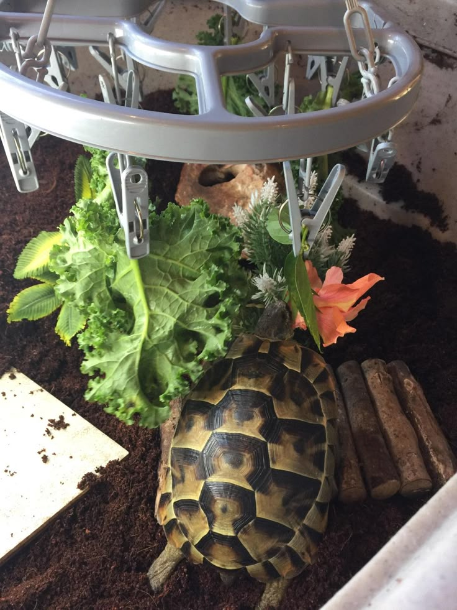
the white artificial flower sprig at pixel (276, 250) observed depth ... 58.0 cm.
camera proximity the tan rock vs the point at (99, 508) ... The point at (99, 508).
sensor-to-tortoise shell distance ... 46.9 cm.
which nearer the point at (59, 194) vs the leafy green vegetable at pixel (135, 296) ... The leafy green vegetable at pixel (135, 296).
